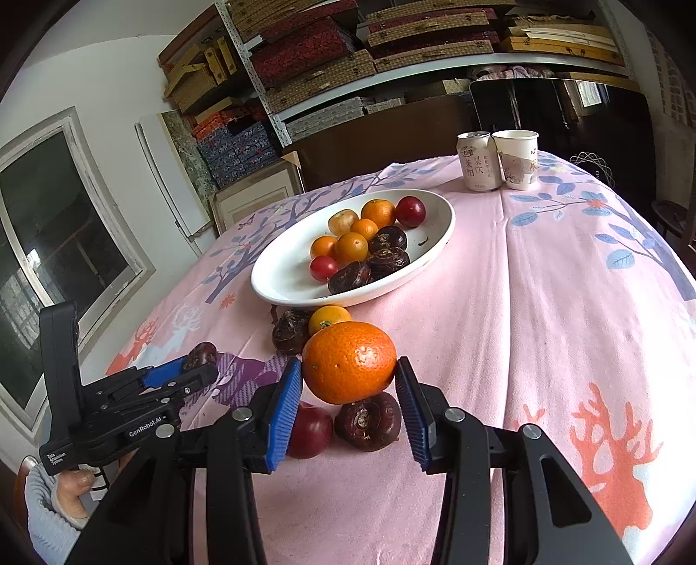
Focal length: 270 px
Would a 6 centimeters slot accommodate the orange seen at (349,360) widthwise?
Yes
How far away does the red fruit seen at (409,212) sit from the point where this was shot? Answer in cm. Digits only.
30.7
What's the straight distance from the orange seen at (349,360) over to the white plate seen at (281,279)? Answer in cm. Digits only.
24.0
How far back from the lens is the white plate? Answer in cm. Digits only.
32.9
